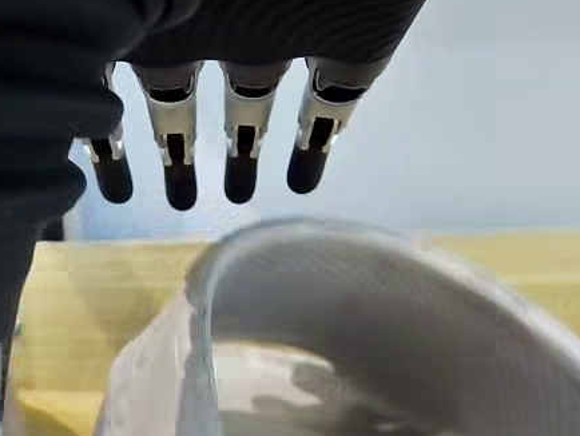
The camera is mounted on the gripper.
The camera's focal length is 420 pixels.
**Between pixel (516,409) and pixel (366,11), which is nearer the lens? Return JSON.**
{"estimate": "pixel (366,11)"}

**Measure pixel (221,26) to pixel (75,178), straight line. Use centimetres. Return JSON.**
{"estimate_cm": 3.8}

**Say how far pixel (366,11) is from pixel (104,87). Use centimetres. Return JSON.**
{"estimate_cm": 4.8}

